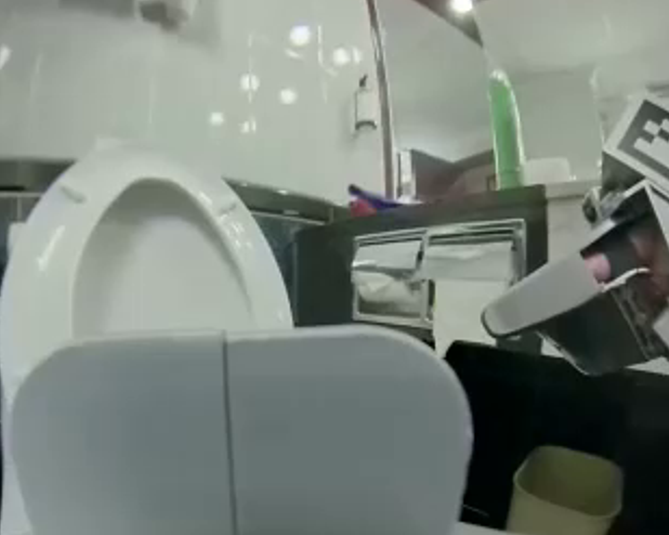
**What is the direct line distance between pixel (531, 312) and pixel (312, 235)? (in inches) Roughly is fine. Return JSON.**
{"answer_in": 24}

**Which of the two, pixel (102, 235) or pixel (347, 241), is further from the camera? Return JSON.**
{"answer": "pixel (347, 241)"}

**What's the distance to pixel (29, 312) from the camera position? (in inches) Roughly is fine. Return JSON.**
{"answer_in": 9}

**How far do you reckon pixel (130, 196) is from pixel (392, 263)? (in inches) Roughly is fine. Return JSON.**
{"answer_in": 17}

